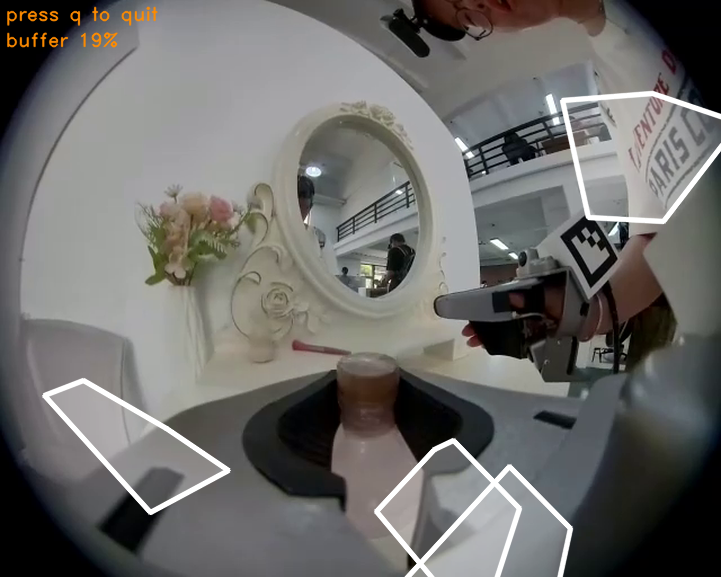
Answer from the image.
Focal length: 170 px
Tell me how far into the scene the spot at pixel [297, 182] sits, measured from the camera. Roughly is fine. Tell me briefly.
32 centimeters.

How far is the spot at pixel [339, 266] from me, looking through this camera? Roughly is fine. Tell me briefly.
Looks like 39 centimeters.

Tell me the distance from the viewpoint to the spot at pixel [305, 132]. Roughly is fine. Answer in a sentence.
That's 31 centimeters.

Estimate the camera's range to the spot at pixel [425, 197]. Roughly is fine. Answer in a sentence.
It's about 57 centimeters away.

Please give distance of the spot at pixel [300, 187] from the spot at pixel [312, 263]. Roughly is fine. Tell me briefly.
17 centimeters or so.

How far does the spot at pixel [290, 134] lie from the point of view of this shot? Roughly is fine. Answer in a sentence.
The depth is 30 centimeters.

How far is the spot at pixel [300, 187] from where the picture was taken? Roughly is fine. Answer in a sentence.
Its depth is about 33 centimeters.

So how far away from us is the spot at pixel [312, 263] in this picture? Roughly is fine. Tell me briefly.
Around 33 centimeters.

